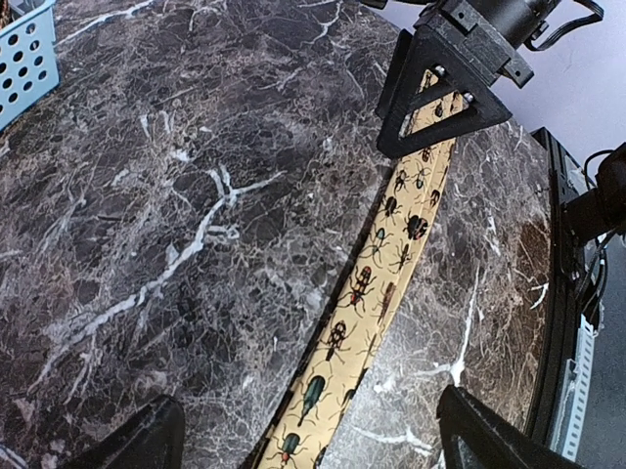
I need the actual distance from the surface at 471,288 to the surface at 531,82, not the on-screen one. 425 millimeters.
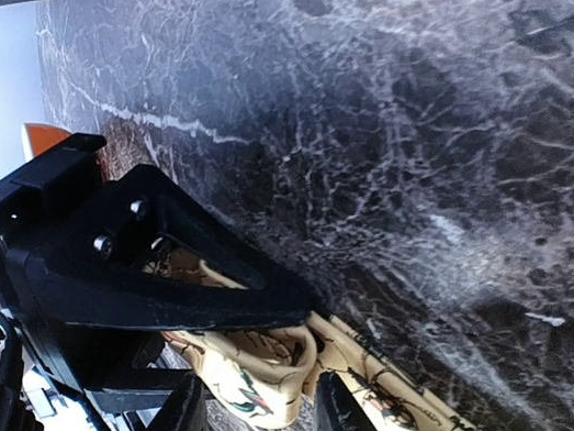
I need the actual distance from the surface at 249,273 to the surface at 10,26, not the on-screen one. 600 millimeters.
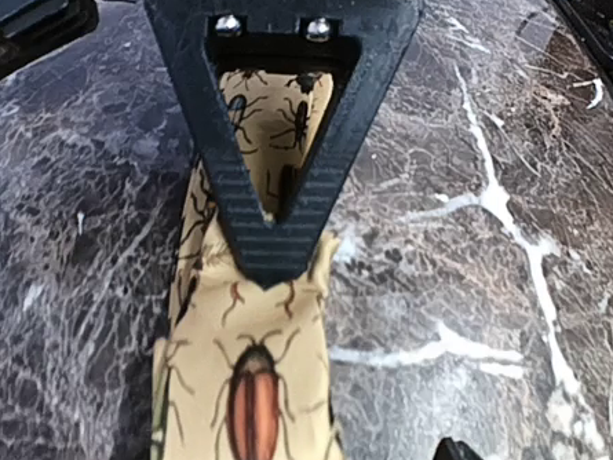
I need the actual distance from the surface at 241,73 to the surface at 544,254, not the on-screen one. 133 millimeters.
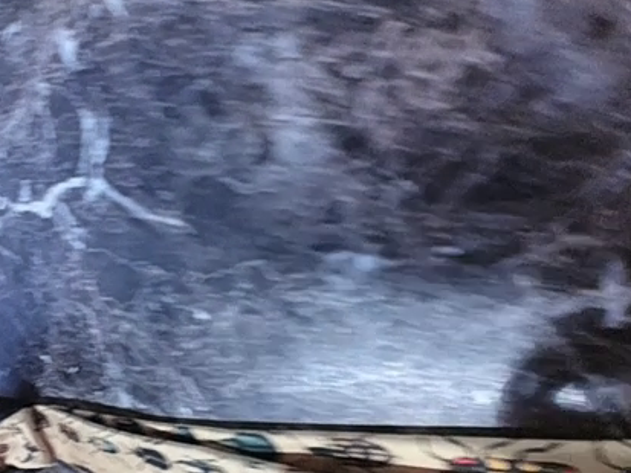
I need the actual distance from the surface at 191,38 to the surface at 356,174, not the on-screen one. 56 millimeters.
